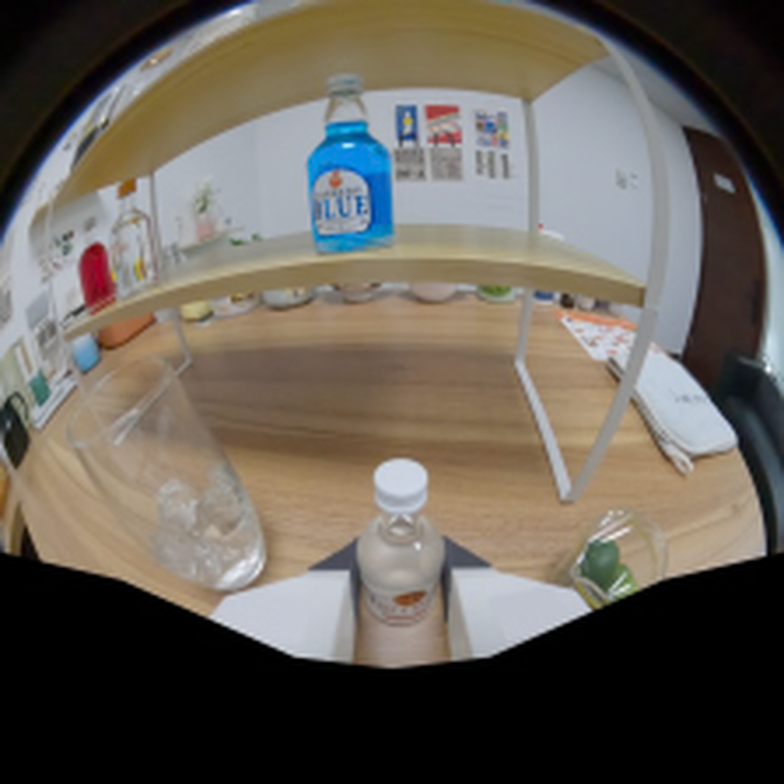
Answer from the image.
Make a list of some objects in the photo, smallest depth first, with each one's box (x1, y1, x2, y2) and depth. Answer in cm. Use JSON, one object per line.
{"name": "clear glass with ice", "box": [66, 357, 266, 592], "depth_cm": 7.5}
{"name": "clear glass bottle", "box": [308, 74, 396, 252], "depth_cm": 10.2}

